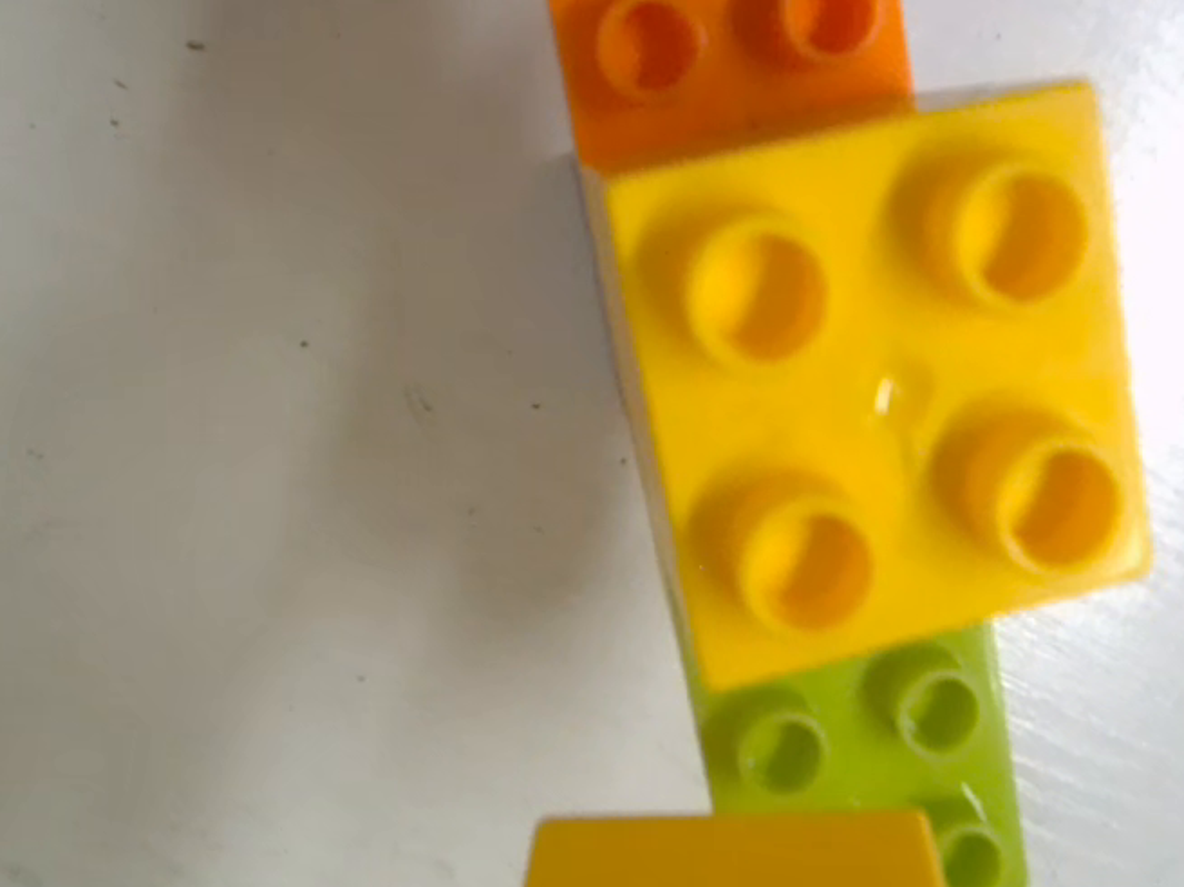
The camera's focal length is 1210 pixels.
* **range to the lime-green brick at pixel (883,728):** 0.11 m
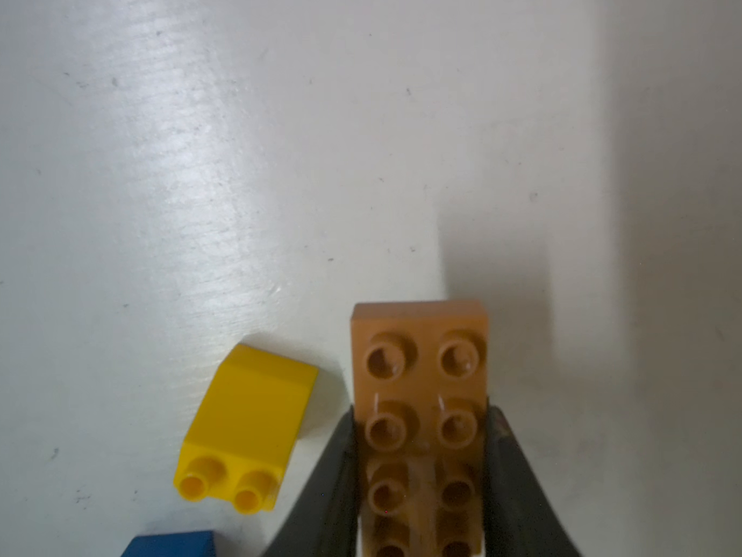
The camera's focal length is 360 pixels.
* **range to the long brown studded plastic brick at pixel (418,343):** 0.09 m
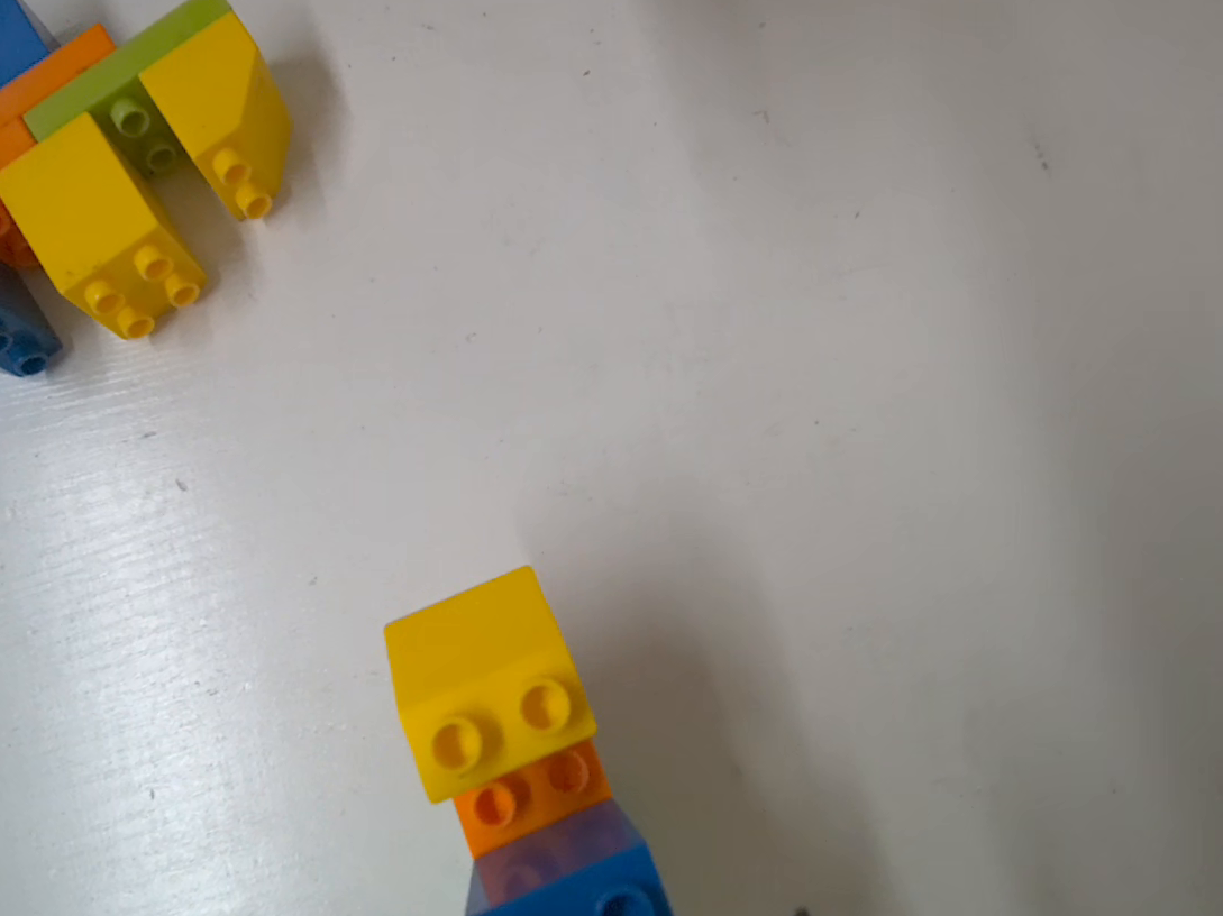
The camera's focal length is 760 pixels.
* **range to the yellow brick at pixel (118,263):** 0.20 m
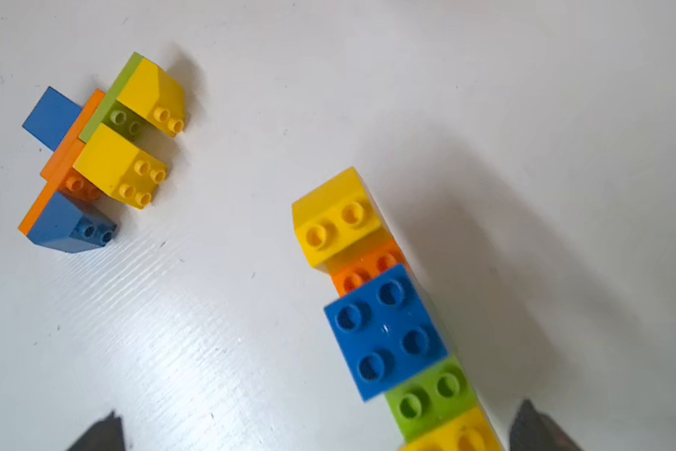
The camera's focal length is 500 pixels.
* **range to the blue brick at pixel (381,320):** 0.17 m
